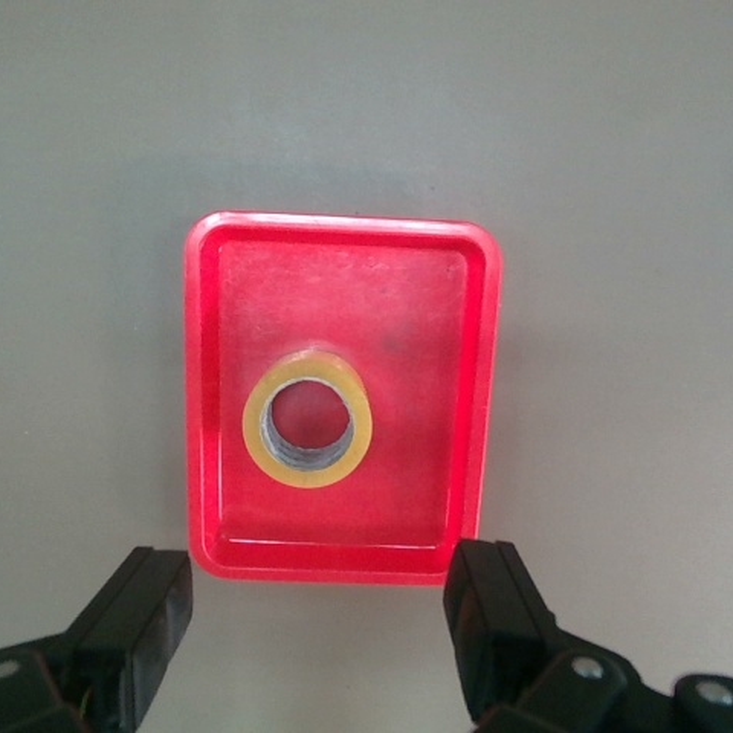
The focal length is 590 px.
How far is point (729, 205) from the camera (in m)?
0.514
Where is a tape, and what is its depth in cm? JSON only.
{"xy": [298, 466], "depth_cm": 51.5}
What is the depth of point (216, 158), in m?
0.502
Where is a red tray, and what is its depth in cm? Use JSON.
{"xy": [382, 304], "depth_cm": 52.8}
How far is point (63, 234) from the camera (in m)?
0.513
